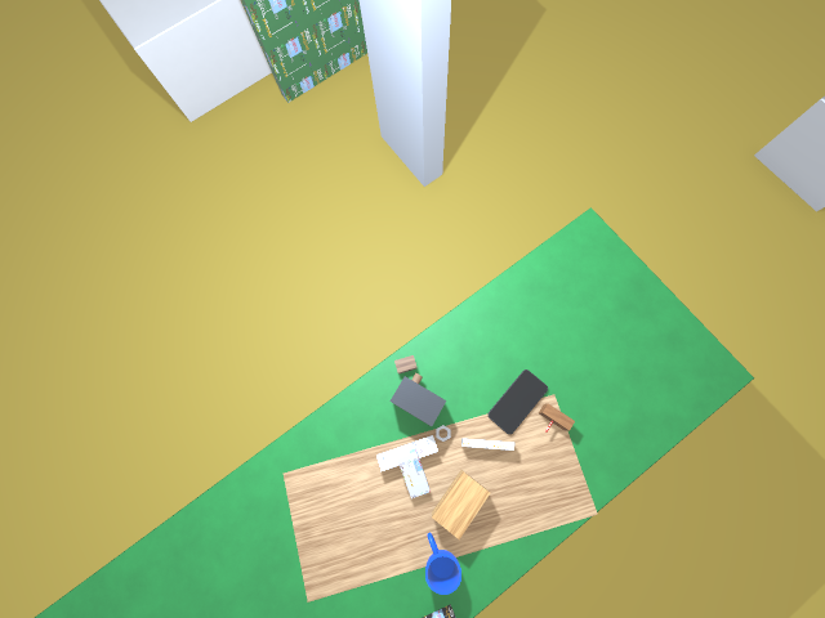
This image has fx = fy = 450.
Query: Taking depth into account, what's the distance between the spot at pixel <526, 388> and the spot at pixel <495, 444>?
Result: 15cm
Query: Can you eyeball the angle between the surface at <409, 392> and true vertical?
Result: 90°
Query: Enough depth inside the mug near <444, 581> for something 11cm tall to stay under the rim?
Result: Nope
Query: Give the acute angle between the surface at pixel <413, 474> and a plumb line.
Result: 63°
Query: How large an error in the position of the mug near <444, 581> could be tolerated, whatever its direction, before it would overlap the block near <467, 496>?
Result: 3cm
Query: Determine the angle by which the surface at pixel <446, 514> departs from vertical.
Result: 89°
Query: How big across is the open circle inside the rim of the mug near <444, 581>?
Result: 6cm
